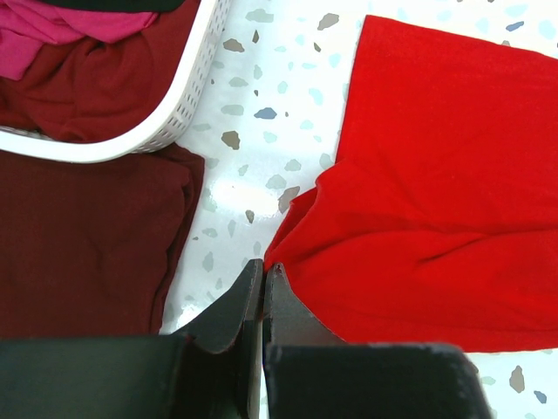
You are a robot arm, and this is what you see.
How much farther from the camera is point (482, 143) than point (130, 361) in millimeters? 258 millimetres
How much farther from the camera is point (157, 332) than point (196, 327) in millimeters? 202 millimetres
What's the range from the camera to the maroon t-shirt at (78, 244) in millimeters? 285 millimetres
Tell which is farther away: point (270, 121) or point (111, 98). Point (270, 121)
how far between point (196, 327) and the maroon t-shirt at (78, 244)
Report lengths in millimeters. 258 millimetres
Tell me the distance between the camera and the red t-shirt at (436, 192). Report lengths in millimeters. 288 millimetres
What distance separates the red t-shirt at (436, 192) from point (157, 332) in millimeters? 262 millimetres
